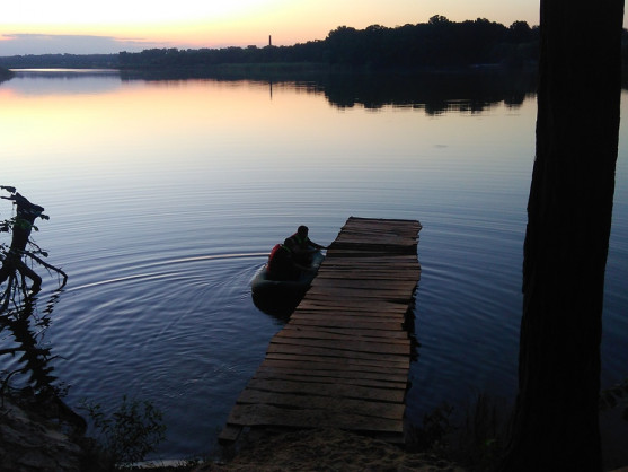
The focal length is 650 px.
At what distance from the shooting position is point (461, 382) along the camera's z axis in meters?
8.89

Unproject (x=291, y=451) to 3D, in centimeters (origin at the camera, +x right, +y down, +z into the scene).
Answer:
(-21, 197, 593)

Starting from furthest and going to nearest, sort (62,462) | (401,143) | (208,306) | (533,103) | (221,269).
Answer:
(533,103) > (401,143) > (221,269) > (208,306) > (62,462)

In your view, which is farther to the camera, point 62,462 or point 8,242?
point 8,242

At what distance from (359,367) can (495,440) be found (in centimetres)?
238

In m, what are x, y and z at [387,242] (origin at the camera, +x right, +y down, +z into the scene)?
(1.54, 0.13, 13.73)

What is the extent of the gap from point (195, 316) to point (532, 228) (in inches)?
318

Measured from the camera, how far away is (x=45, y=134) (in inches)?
1282

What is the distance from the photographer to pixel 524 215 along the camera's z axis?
56.2 ft

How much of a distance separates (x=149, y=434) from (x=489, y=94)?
51745mm

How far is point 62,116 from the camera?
136 ft

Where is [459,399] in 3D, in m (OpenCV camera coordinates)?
(1.88, 2.11, 8.45)

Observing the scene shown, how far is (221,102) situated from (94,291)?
42240 mm

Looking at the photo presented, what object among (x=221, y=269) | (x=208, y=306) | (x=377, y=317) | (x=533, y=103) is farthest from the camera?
(x=533, y=103)

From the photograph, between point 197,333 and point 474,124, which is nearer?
point 197,333

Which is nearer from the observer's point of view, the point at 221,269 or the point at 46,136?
the point at 221,269

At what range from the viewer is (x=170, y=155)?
27172 mm

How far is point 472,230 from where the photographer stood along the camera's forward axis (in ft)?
52.5

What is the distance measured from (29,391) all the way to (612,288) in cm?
1000

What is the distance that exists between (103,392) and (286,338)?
2.58 m

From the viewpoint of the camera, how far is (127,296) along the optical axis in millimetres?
12098

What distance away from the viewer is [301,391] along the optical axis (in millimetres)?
7183

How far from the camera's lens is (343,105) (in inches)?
1845
